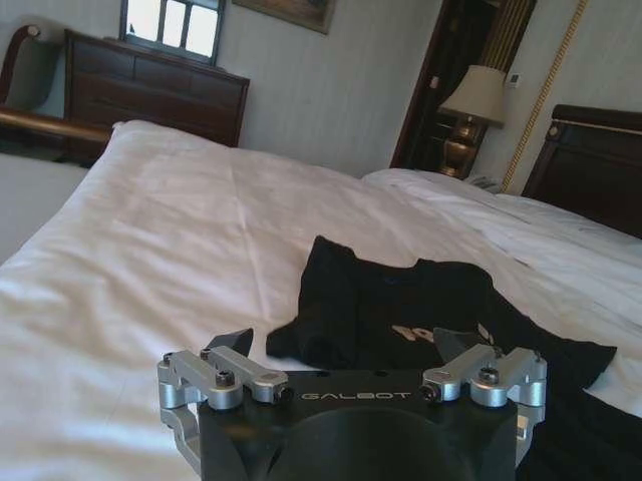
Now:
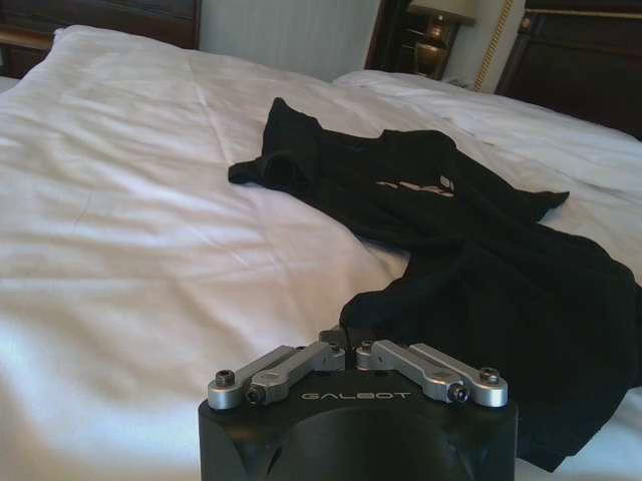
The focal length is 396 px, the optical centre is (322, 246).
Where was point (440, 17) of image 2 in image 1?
[469, 118]
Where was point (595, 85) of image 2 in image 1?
[626, 197]
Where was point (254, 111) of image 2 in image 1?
[290, 232]
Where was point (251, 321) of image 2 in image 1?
out of view
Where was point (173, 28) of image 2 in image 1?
[218, 114]
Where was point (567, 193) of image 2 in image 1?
[615, 348]
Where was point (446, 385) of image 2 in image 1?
moved
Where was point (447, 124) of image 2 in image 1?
[480, 238]
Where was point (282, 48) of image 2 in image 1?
[316, 134]
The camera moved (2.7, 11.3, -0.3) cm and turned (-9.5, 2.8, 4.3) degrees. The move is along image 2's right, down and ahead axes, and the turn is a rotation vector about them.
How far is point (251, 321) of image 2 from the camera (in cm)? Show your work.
Match in image 1: out of view, so can't triangulate
Depth ≈ 26.0 cm
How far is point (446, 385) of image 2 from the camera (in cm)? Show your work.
Match in image 1: it moved, so can't triangulate
Depth ≈ 12.9 cm
